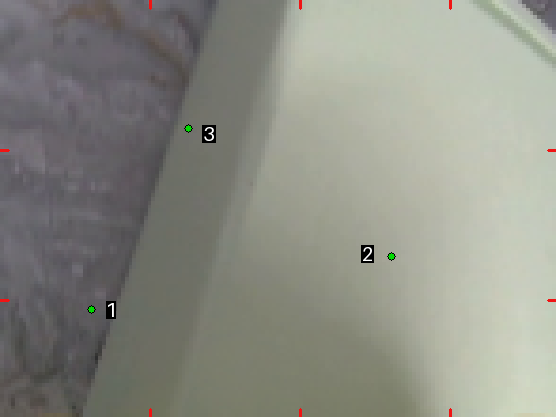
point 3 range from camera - 11.7 centimetres
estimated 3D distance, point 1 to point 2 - 6.2 centimetres
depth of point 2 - 10.1 centimetres
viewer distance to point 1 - 11.2 centimetres
